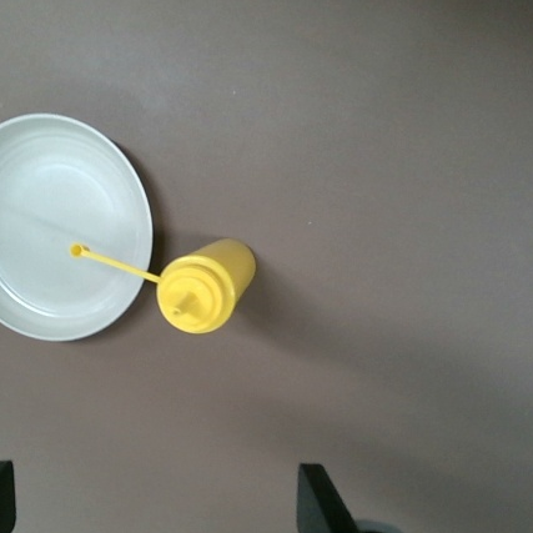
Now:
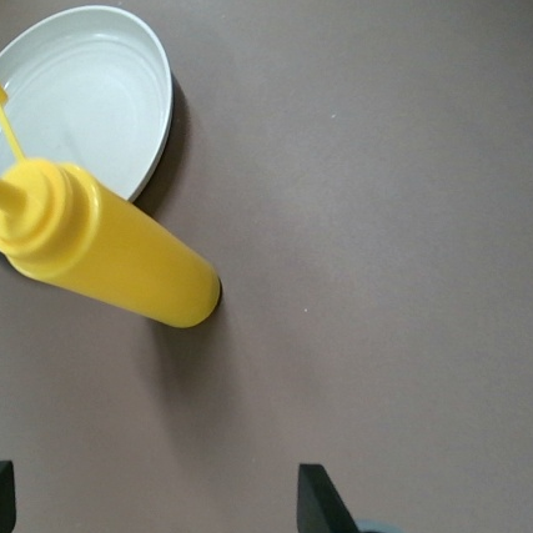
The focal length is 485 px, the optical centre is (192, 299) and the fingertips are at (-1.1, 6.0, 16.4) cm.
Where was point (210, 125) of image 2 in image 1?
[155, 155]
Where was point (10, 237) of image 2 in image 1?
[199, 321]
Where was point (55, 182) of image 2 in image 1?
[207, 280]
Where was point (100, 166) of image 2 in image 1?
[95, 230]
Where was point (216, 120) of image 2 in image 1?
[156, 147]
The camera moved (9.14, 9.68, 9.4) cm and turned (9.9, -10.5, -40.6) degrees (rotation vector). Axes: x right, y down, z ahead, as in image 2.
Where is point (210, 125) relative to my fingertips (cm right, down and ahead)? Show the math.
In image 1: (155, 155)
Lens distortion: small
Corrected for the turn = (155, 155) rotated by (-9.9, 10.5, 40.6) degrees = (310, 275)
Parallax in y = 275 - 125 = 150 px
Pixels from centre = 275 - 299 = -24 px
Depth = (focal length * move down - pixels from centre * move ahead) / parallax = (485 * 9.68 - (-24) * 9.4) / 150 = (4694.8 - (-225.6)) / 150 = 4920.4 / 150 = 32.8 cm
Right of the camera = (x - centre x) * depth / focal length = (210 - 192) * 32.8 / 485 = 1.2 cm
Down from the camera = (y - centre y) * depth / focal length = (125 - 299) * 32.8 / 485 = -11.8 cm
From the fingertips = (right, down, depth) - fingertips = (1.2, -11.8, 32.8) - (-1.1, 6.0, 16.4) = (2.3, -17.8, 16.4) cm
Would the fingertips close on that exact spot? no
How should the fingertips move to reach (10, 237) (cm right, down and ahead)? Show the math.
In image 1: (199, 321)
Lens distortion: small
Corrected for the turn = (199, 321) rotated by (-9.9, 10.5, 40.6) degrees = (237, 431)
Parallax in x = 237 - 10 = 227 px
Pixels from centre = 237 - 192 = 45 px
Depth = (focal length * move right - pixels from centre * move ahead) / parallax = (485 * 9.14 - 45 * 9.4) / 227 = (4432.9 - 423) / 227 = 4009.9 / 227 = 17.7 cm
Right of the camera = (x - centre x) * depth / focal length = (10 - 192) * 17.7 / 485 = -6.6 cm
Down from the camera = (y - centre y) * depth / focal length = (237 - 299) * 17.7 / 485 = -2.3 cm
From the fingertips = (right, down, depth) - fingertips = (-6.6, -2.3, 17.7) - (-1.1, 6.0, 16.4) = (-5.5, -8.3, 1.3) cm
Would the fingertips close on that exact spot? no
